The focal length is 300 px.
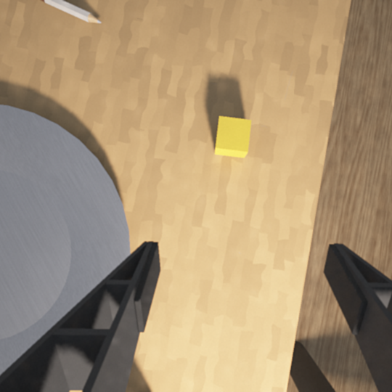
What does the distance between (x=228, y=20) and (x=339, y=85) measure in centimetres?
99.1

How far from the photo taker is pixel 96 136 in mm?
284

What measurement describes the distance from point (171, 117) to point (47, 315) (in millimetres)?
205

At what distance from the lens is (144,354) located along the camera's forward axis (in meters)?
0.272

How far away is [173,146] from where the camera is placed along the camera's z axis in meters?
0.280

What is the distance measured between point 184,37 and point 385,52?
1162mm

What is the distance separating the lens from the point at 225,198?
27.6cm

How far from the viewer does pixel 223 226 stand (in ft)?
0.902

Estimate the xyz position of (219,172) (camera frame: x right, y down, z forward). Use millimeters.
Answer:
(22, -22, 278)

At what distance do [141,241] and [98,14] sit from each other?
21.3 centimetres

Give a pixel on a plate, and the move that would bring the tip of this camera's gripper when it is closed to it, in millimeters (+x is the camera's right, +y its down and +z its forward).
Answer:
[26,233], offset (-165, 10, 163)

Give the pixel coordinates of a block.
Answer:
[233, 136]

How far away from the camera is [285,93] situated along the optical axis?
27.8 cm

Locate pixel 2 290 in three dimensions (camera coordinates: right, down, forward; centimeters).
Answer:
(-16.6, 8.1, 27.6)

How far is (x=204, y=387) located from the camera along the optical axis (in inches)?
10.58

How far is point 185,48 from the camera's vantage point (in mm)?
285
